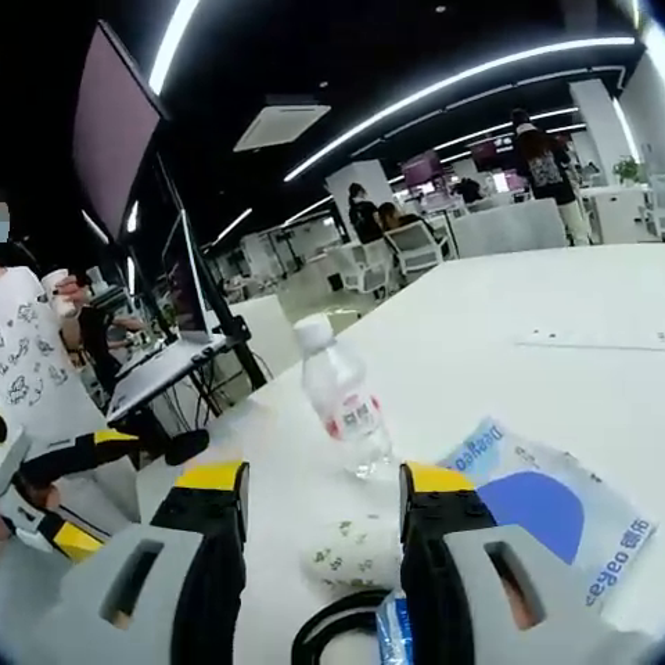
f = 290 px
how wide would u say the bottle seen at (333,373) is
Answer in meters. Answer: 0.051 m
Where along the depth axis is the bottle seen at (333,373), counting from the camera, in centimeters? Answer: 24.9 cm
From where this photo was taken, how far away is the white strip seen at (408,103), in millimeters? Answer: 2975 mm
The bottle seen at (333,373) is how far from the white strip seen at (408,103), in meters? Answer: 4.452 m
